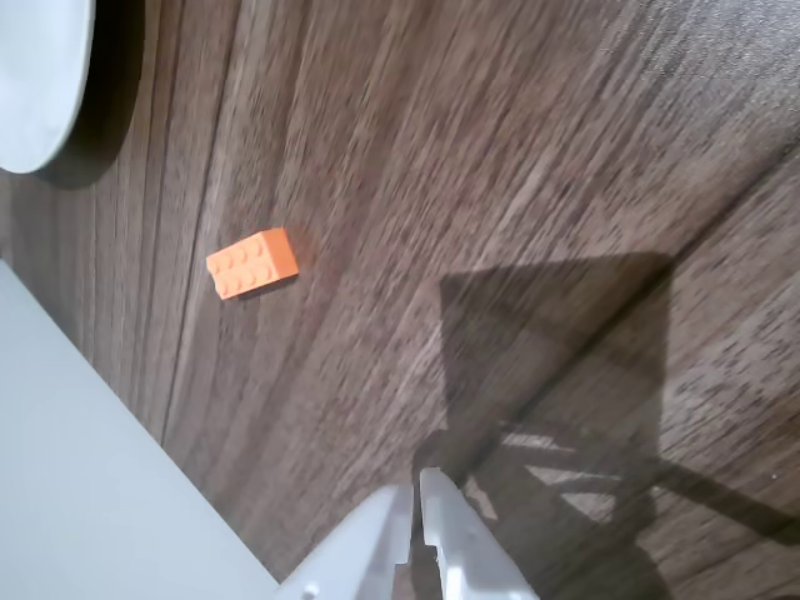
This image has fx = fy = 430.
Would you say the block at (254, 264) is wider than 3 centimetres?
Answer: No.
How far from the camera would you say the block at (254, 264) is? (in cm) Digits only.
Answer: 15.1
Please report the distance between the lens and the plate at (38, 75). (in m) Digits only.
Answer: 0.212
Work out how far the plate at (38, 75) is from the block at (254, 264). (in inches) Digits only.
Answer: 6.7
